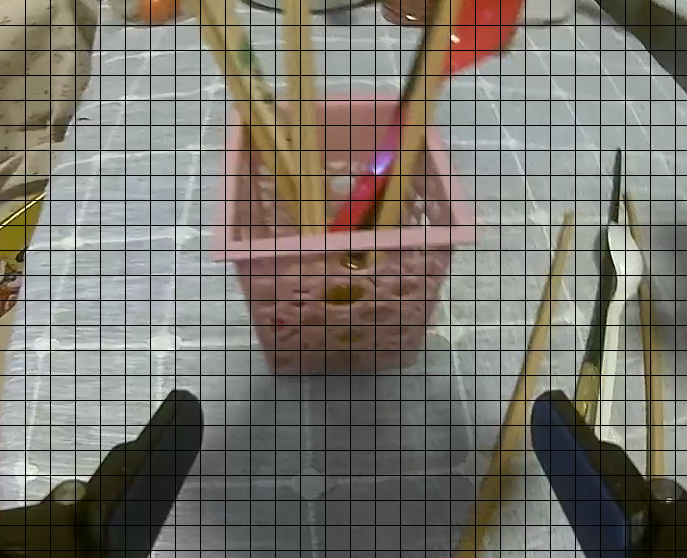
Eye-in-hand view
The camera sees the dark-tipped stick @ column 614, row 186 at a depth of 28.1 cm.
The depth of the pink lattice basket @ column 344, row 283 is 14.7 cm.
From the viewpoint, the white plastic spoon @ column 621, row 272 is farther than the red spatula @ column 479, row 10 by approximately 8.7 cm.
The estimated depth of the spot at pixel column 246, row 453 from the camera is 18.6 cm.
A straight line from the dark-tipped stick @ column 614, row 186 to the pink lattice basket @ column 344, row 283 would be 24.2 cm long.
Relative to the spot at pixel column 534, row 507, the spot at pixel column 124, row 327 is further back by 4.6 cm.
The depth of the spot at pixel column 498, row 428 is 19.3 cm.
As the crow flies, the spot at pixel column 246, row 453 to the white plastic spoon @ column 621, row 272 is 21.8 cm.
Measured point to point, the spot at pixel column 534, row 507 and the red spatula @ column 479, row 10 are 20.2 cm apart.
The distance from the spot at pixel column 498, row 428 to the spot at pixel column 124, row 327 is 18.9 cm.
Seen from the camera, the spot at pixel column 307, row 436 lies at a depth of 19.1 cm.
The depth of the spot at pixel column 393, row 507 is 17.4 cm.
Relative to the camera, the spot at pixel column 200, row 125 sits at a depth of 29.8 cm.
